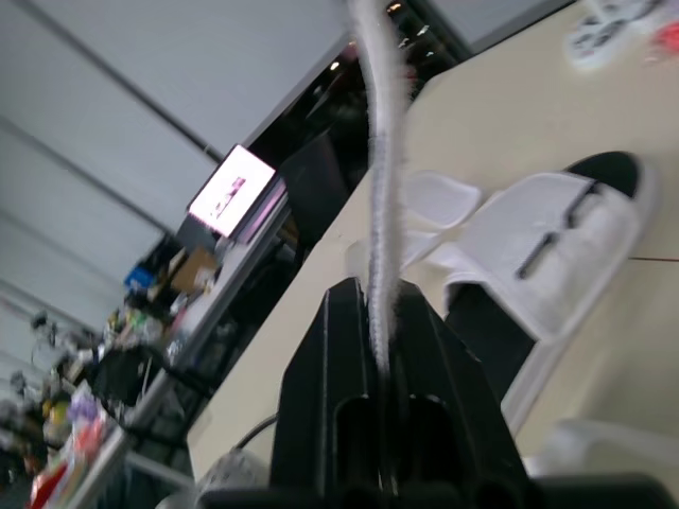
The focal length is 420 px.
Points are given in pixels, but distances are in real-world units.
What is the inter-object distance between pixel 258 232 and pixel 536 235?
107.2 cm

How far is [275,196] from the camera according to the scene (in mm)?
1314

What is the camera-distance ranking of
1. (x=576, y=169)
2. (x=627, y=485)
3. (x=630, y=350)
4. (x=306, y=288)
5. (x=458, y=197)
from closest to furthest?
1. (x=627, y=485)
2. (x=630, y=350)
3. (x=576, y=169)
4. (x=458, y=197)
5. (x=306, y=288)

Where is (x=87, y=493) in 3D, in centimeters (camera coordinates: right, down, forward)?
(-61.8, 57.2, 99.1)

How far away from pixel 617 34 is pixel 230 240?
3.906 feet

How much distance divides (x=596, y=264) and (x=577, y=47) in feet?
1.06

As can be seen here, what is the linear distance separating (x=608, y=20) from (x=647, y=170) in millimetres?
251

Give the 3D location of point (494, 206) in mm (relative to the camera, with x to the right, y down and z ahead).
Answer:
(104, -35, 284)

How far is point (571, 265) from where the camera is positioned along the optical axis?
0.762 ft

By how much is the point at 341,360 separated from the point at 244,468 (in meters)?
0.26

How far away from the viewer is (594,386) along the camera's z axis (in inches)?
8.94

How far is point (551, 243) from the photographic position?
0.24 meters

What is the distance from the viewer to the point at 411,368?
0.06 m

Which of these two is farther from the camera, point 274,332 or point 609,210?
point 274,332

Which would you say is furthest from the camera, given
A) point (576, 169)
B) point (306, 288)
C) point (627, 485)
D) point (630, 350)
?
point (306, 288)

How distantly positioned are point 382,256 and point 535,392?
0.689 ft

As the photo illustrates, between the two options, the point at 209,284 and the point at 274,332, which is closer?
the point at 274,332

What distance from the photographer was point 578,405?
8.91 inches

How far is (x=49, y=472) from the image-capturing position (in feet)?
3.59

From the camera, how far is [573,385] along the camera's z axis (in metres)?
0.23

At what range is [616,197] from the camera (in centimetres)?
24.1

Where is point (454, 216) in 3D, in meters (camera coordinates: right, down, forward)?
(0.104, -0.038, 0.383)

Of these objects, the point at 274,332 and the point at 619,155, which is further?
the point at 274,332
